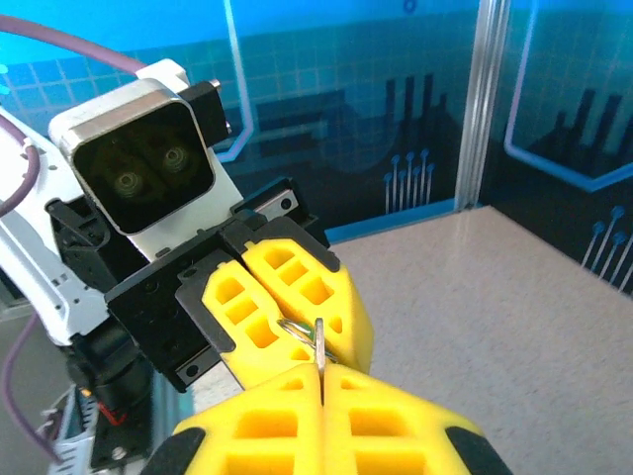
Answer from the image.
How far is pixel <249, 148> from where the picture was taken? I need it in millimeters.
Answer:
That's 742 millimeters.
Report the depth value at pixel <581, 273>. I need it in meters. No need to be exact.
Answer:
The depth is 0.69 meters.
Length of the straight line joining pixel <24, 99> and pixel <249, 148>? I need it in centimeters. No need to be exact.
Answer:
roughly 36 centimeters
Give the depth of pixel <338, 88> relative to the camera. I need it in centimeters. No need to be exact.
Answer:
It's 74 centimeters away.
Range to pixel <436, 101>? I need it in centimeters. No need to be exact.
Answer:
Depth: 82 centimeters.
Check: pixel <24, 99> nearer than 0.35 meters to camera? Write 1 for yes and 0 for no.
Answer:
0
